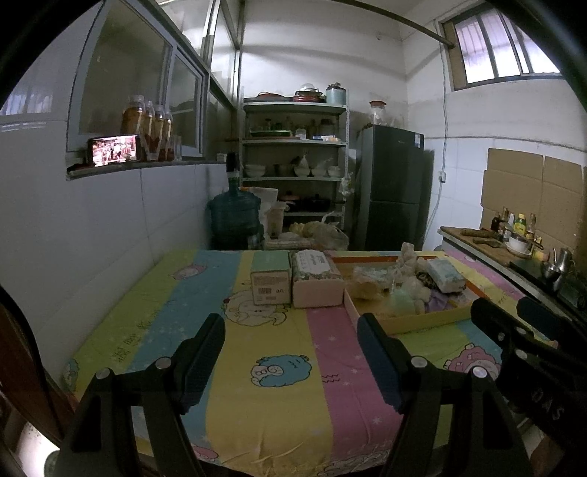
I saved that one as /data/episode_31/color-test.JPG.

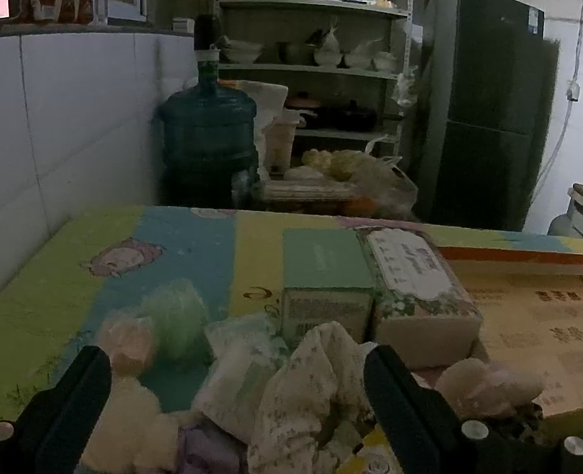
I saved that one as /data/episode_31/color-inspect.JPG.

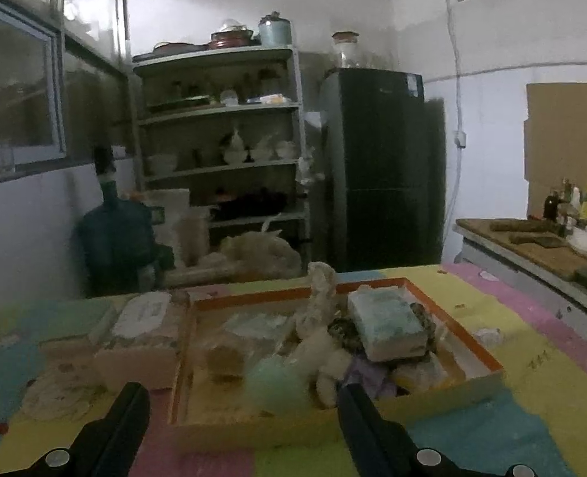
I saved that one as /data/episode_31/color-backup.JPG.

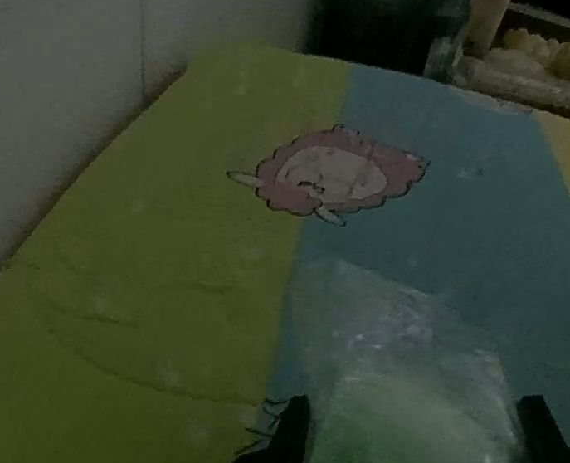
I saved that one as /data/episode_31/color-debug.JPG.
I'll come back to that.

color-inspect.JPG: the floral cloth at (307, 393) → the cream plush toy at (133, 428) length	10cm.
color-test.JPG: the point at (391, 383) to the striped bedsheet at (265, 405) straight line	19cm.
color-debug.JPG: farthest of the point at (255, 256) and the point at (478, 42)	The point at (478, 42).
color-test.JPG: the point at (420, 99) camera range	194cm.
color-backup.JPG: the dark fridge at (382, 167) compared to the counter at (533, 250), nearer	The counter.
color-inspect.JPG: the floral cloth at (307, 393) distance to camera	18cm.
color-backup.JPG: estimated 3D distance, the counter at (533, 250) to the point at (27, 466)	124cm.
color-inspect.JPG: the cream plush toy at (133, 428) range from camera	18cm.
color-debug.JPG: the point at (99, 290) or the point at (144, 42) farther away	The point at (144, 42).
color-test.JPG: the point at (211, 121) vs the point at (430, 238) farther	The point at (430, 238).
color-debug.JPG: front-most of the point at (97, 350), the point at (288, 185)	The point at (97, 350).
